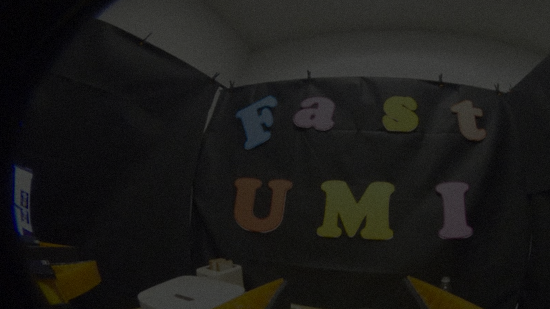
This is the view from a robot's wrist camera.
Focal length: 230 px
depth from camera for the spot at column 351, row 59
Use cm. Its depth is about 191.9 centimetres.
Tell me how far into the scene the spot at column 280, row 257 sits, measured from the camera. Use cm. 97.0 centimetres, roughly.
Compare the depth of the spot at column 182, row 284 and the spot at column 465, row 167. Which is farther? Farther: the spot at column 465, row 167
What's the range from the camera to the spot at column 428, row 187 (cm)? It's 83.8 centimetres away.
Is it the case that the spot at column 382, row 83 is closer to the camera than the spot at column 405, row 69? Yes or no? Yes
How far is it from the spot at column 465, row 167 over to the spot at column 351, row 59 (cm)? 161.4 centimetres or so.
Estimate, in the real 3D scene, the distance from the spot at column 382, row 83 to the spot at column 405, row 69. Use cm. approx 73.0 centimetres
